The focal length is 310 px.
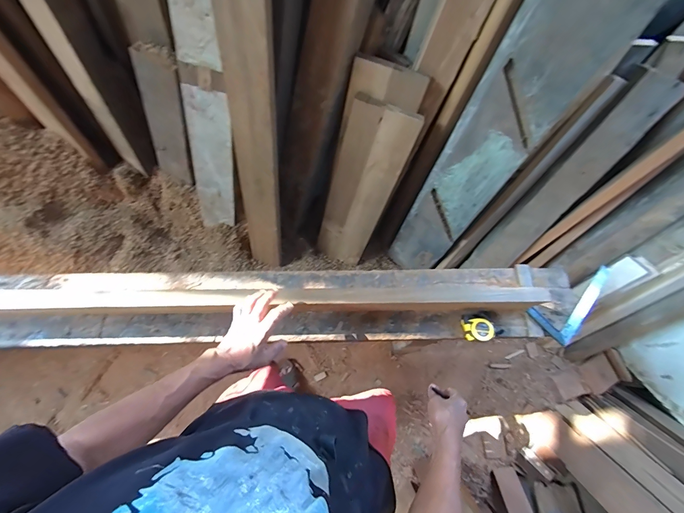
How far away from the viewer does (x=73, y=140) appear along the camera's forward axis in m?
1.05

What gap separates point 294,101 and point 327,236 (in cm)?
51.3

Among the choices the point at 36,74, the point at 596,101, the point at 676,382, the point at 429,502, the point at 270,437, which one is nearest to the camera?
the point at 270,437

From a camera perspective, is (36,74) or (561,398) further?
(561,398)

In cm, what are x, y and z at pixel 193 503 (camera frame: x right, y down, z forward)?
(-12.2, 20.3, 25.6)

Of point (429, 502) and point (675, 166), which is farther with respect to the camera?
point (675, 166)

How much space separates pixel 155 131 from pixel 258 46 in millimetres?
521

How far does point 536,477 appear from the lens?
115.1 cm

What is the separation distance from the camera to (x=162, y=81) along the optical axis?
33.06 inches

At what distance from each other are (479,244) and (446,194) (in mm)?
294

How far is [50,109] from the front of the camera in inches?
38.80

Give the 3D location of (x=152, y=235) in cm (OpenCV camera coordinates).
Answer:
(-73.6, -8.1, 120.9)

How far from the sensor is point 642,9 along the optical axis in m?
0.53

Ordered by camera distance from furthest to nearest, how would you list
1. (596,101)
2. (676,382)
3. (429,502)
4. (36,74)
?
(676,382), (36,74), (596,101), (429,502)

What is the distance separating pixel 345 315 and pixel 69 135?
1.11 m

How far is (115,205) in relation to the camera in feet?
3.93

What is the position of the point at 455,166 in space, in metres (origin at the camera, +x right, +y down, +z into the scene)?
(0.329, -0.259, 0.900)

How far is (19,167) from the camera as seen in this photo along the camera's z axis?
103.3cm

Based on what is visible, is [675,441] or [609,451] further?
[609,451]

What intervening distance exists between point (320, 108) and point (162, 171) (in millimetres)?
684

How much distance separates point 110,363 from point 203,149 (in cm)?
98.4

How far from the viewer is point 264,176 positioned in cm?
92.8

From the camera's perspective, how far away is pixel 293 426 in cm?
47.0
